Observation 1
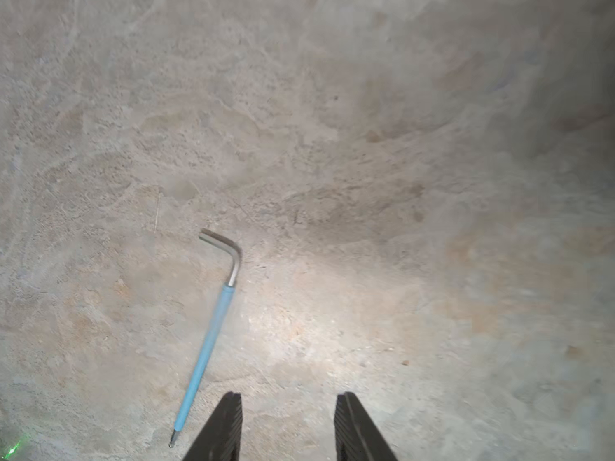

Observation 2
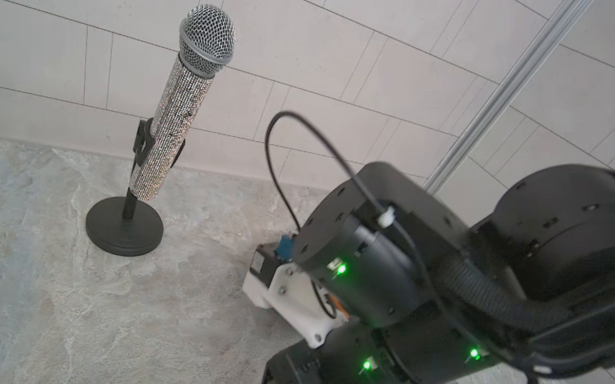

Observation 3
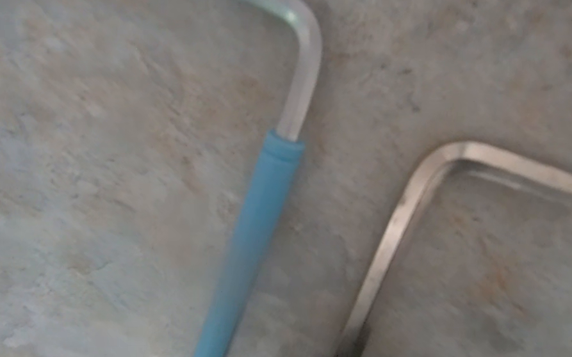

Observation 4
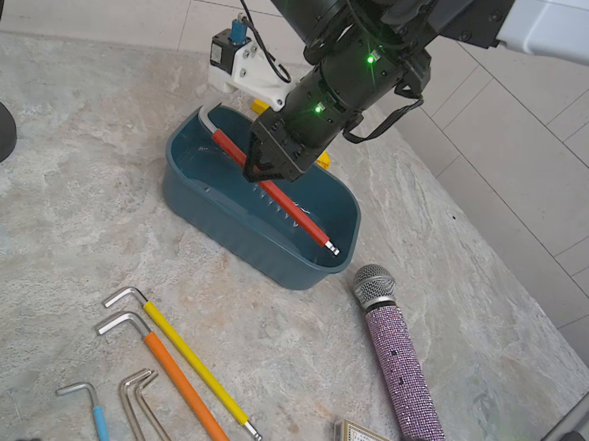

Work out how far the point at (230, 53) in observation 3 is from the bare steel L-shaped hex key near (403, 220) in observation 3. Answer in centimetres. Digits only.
4
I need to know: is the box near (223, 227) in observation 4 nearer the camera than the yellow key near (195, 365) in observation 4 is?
no
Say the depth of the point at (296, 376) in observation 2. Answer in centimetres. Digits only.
23
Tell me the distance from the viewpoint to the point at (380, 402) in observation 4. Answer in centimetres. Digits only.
43
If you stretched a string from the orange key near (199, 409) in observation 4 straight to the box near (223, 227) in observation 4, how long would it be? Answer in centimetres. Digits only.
17
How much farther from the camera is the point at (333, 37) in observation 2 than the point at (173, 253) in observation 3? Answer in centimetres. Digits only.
54
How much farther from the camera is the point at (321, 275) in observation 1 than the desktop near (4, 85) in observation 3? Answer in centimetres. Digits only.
7
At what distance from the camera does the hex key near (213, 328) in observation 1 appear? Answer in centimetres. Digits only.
17
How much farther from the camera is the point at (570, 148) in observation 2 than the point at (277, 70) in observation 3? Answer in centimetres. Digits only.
70
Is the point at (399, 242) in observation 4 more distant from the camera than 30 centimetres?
yes
